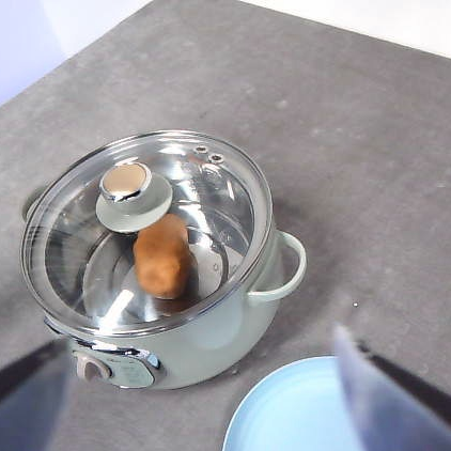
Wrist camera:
(1) In this wrist-cam shot, is the steamer at (177, 326) on the left or the right side of the fingers?
Solution: Relative to the gripper, the steamer at (177, 326) is on the left.
(2) how far from the potato at (164, 258) are the gripper tips right now
Answer in centimeters.
Solution: From the fingertips, the distance to the potato at (164, 258) comes to 33.4 cm.
(3) How much more must the gripper move forward for its fingers to be level with the steamer at (177, 326) (centimeters)?
Solution: The axial distance from the jaws to the steamer at (177, 326) is 22.8 cm.
